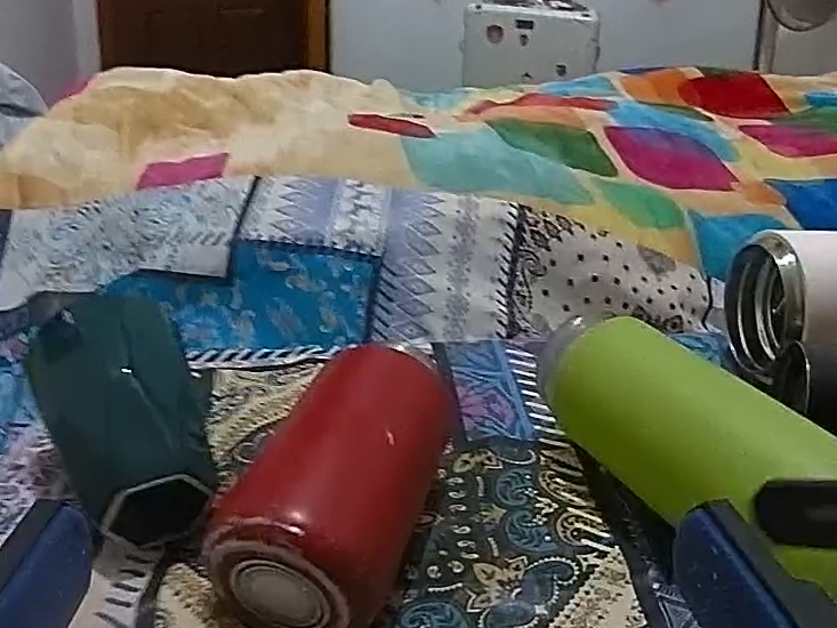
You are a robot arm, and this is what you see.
If a zoomed-in crop is centered on the dark green faceted cup seen at (128, 423) and I want it on the red cup seen at (328, 493) instead, which way do I slide the crop, left or right?
right
Which sideways nudge to the red cup seen at (328, 493) is the risky one with the dark green faceted cup seen at (128, 423) nearby, left or right from the camera's view?
left
